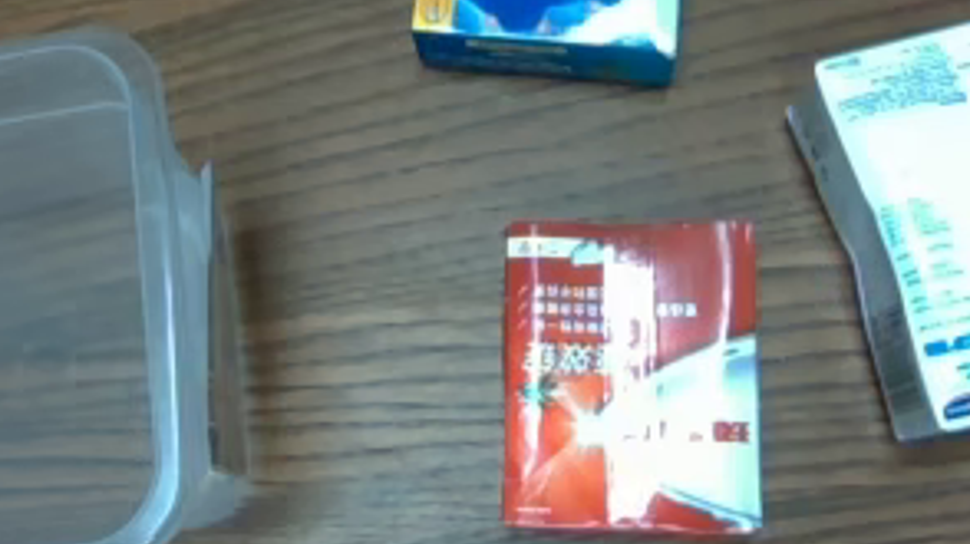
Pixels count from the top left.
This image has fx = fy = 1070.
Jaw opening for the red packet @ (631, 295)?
67 mm

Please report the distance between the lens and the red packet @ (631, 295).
303 mm

